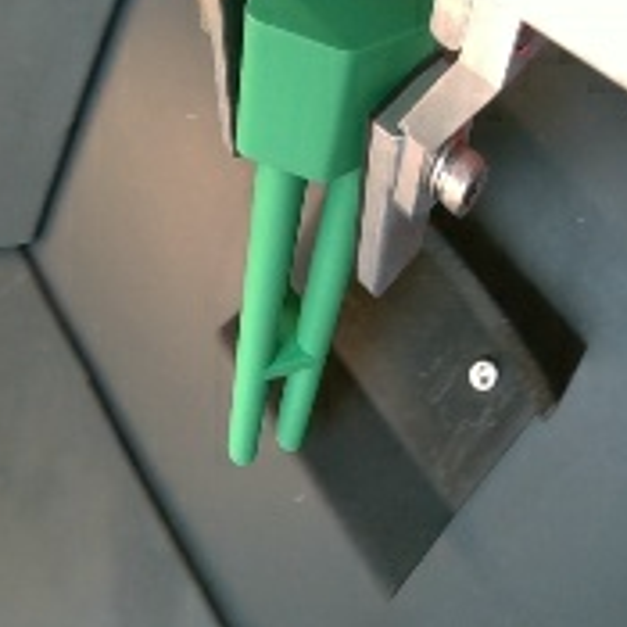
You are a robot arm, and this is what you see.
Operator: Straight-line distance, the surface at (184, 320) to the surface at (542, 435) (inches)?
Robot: Approx. 7.9 inches.
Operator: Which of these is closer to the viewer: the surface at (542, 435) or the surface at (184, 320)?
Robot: The surface at (542, 435).
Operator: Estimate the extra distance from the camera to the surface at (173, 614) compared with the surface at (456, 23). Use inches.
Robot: Approx. 9.1 inches.
